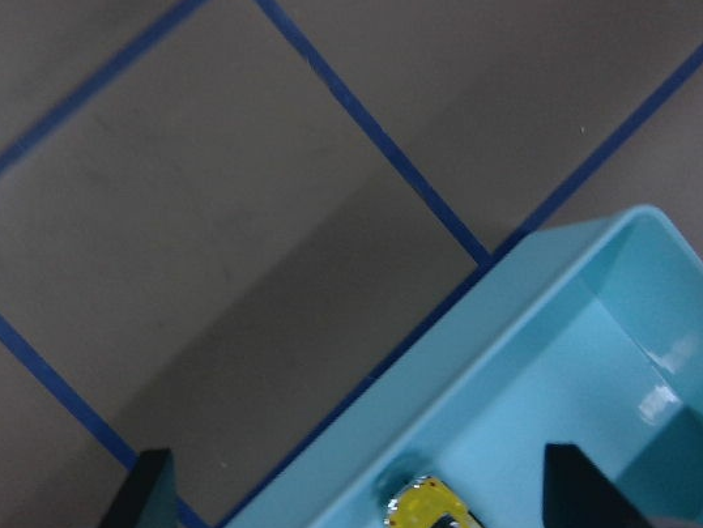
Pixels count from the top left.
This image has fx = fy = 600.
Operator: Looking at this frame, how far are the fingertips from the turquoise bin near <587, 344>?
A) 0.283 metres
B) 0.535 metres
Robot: A
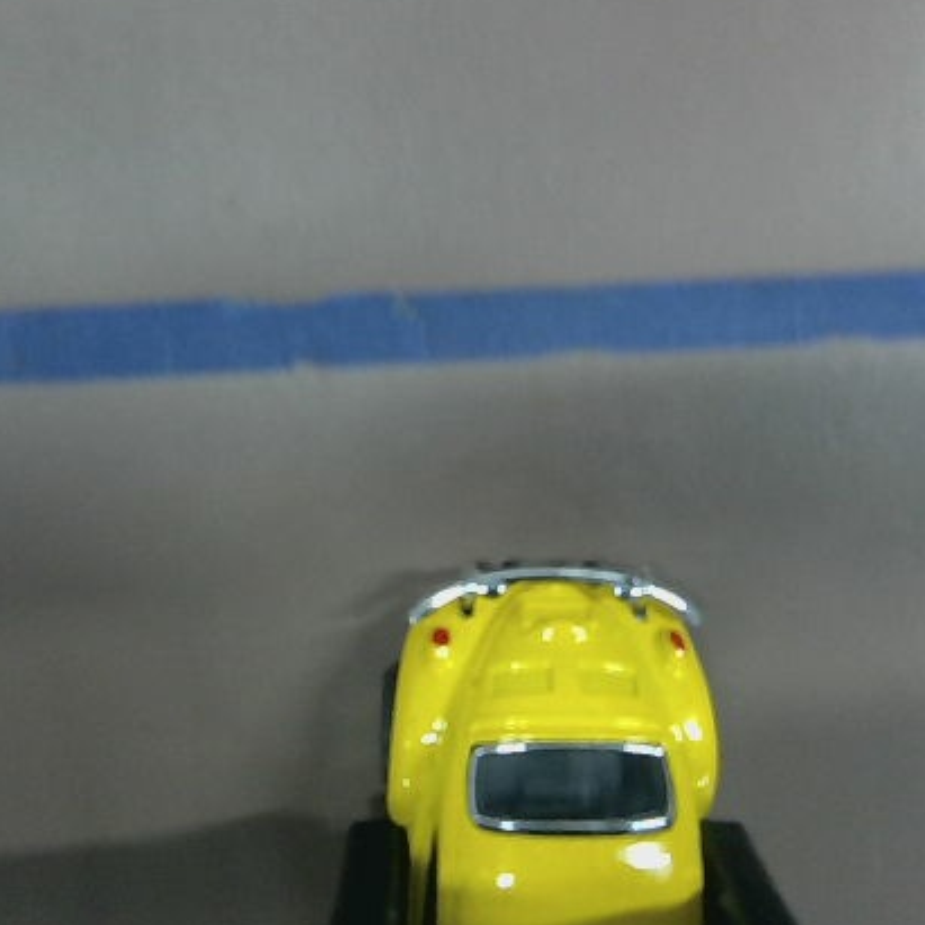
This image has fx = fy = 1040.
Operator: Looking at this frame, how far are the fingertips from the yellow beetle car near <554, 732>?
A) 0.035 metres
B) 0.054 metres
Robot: A
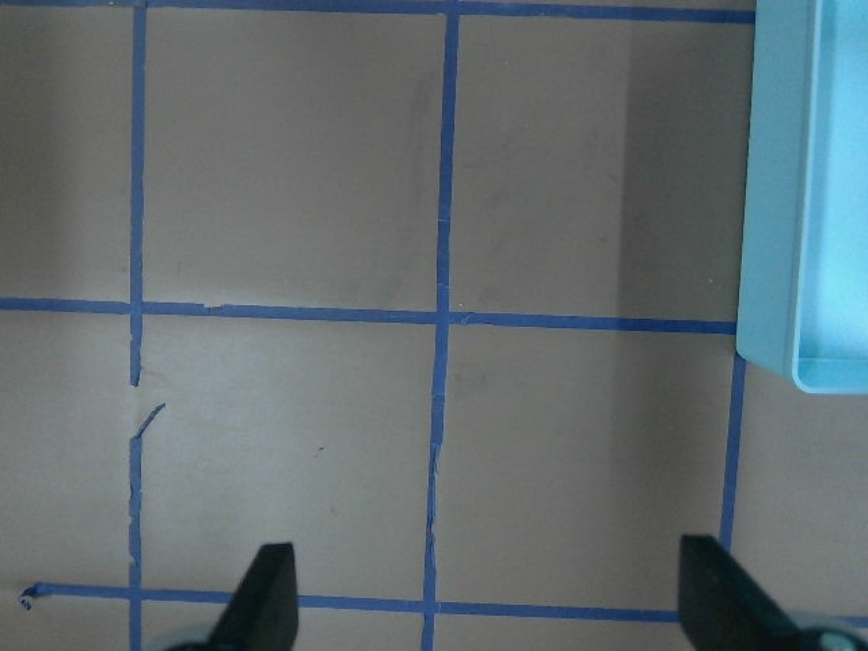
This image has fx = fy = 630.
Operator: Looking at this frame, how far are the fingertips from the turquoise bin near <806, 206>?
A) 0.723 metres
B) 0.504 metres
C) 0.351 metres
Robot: C
